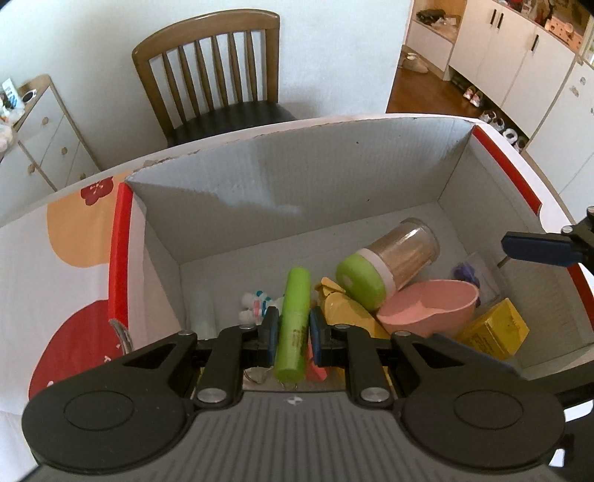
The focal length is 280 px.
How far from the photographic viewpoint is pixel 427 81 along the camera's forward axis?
1.857 m

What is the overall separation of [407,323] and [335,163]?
124 millimetres

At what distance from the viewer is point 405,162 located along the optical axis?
8.32 inches

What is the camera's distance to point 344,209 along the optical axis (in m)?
0.240

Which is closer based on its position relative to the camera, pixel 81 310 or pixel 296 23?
pixel 81 310

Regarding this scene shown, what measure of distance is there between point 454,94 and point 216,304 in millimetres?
2500

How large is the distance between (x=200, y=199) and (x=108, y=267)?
0.140 meters

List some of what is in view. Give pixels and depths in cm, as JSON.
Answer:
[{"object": "grey cardboard box", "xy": [334, 178], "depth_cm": 20.7}, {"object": "small figurine", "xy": [256, 306], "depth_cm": 20.2}, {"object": "green-lidded toothpick jar", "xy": [386, 267], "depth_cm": 18.5}, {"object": "yellow carton", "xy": [498, 330], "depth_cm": 13.1}, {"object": "bowl", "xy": [427, 308], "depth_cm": 17.6}, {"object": "lime-green tube", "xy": [293, 315], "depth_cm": 15.1}]

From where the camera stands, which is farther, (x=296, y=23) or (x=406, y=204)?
(x=296, y=23)

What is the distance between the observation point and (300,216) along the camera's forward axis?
0.232 metres

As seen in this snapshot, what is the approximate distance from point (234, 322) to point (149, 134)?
967 mm

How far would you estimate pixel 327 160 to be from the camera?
191 mm

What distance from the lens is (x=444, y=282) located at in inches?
7.41

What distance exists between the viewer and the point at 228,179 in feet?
0.586

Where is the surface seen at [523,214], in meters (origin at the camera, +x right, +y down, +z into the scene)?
(0.177, -0.025, 0.159)

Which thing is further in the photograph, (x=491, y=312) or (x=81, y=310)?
(x=81, y=310)

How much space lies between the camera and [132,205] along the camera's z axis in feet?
0.486

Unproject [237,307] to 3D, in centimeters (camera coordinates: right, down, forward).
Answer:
(-4.5, 4.9, 21.7)
